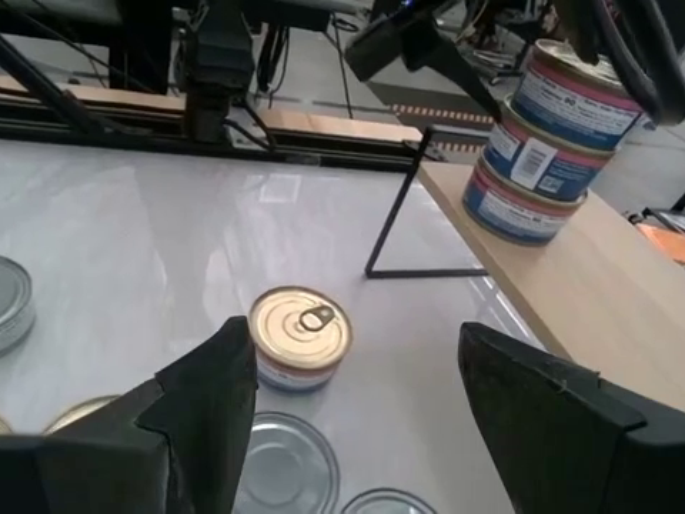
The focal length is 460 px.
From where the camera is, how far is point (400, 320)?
47.9 centimetres

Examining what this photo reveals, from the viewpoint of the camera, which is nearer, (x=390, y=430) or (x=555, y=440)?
(x=555, y=440)

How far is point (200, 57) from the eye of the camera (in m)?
0.522

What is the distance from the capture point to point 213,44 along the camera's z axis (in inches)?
20.40

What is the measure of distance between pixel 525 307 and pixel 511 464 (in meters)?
0.245

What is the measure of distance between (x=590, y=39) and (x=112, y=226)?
43.9 centimetres

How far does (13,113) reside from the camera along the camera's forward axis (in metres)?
0.541

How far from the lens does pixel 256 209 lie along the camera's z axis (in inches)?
21.81

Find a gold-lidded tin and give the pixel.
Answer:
(298, 336)

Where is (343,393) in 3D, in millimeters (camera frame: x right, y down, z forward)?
(0, 116, 392)

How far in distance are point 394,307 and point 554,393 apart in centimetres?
42.4

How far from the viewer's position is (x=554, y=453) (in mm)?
71

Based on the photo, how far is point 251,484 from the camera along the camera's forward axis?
0.283m

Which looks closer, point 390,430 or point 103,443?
point 103,443

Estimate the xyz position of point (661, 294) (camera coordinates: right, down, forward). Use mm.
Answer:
(246, 29, 363)

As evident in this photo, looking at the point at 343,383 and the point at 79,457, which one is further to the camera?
the point at 343,383

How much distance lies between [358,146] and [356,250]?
0.254m

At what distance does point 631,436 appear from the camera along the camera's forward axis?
0.057 meters
